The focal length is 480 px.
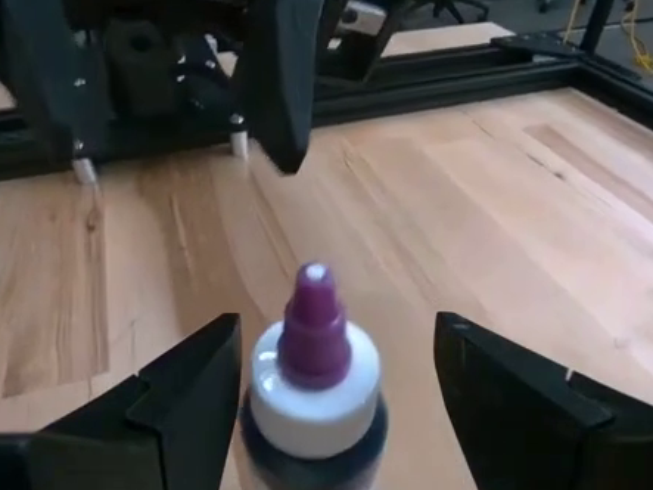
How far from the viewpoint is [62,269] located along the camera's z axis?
0.814 feet

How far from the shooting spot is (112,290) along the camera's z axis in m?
0.238

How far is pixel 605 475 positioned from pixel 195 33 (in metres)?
0.170

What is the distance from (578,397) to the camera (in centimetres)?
6.8

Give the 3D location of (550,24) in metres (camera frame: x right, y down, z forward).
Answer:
(1.471, -1.454, 3.230)

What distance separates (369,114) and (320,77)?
187 mm

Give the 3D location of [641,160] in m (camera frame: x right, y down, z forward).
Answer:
(0.223, -0.060, 0.350)

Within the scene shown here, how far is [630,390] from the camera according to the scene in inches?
8.13

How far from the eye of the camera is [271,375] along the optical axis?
0.301 ft

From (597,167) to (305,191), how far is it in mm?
204

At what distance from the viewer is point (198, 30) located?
0.543 feet

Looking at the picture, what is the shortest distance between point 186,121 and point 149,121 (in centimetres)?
2.5

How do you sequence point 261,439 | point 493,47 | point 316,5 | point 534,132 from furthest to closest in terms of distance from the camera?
point 493,47 > point 534,132 > point 316,5 > point 261,439

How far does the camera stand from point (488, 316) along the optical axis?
235 millimetres

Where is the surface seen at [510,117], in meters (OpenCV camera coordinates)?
(0.149, -0.104, 0.397)

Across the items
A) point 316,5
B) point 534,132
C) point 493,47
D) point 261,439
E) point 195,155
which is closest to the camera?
point 261,439

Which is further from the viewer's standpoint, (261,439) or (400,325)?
(400,325)

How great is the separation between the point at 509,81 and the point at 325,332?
1.324ft

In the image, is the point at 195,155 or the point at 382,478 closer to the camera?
the point at 382,478

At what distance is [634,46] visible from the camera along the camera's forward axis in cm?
289.3

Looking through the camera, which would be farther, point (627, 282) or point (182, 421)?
point (627, 282)

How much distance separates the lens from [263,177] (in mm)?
320

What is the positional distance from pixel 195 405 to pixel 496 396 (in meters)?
0.048
